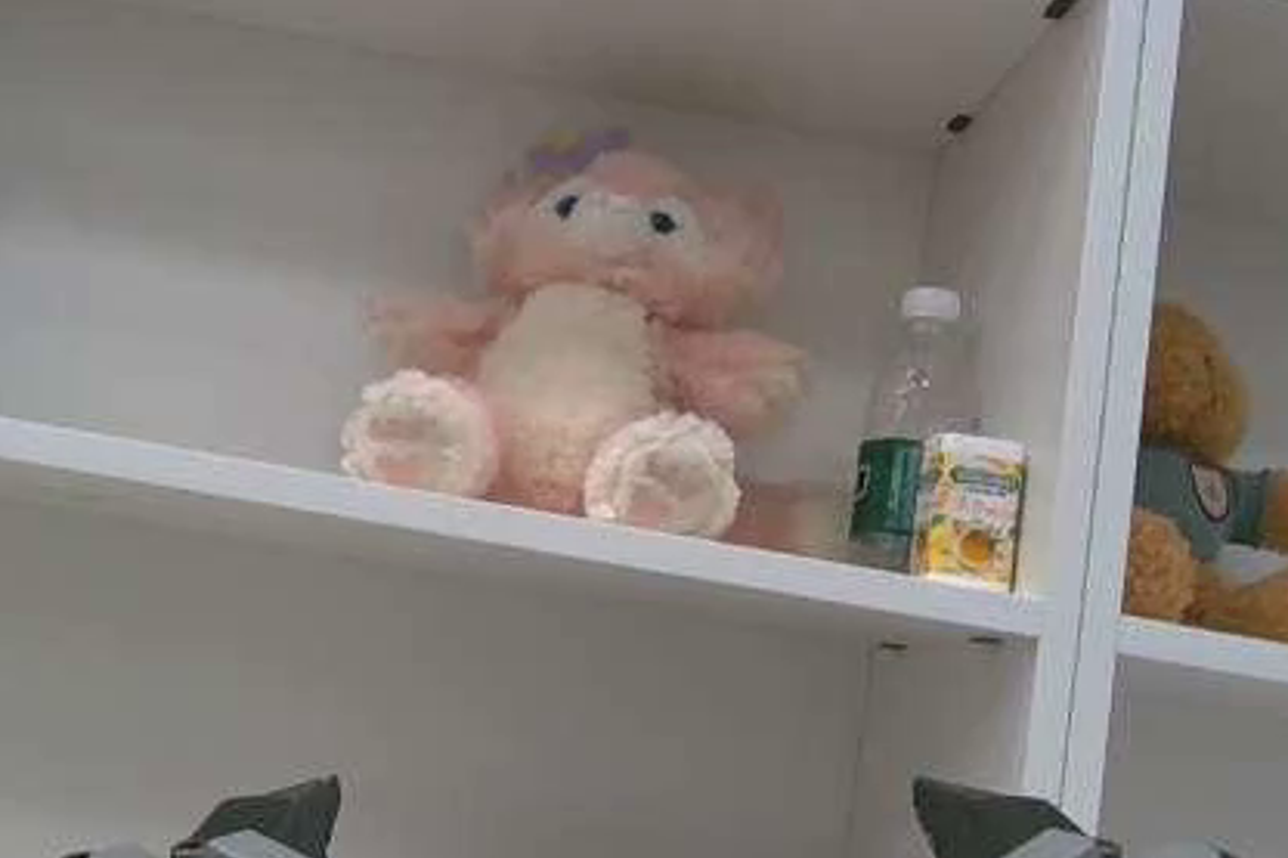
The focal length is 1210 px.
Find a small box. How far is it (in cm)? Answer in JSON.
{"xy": [973, 475], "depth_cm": 58.5}
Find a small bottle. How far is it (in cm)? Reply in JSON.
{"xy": [927, 391], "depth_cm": 65.9}
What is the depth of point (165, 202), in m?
0.775
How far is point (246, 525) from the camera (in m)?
0.643
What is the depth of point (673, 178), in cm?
70.6
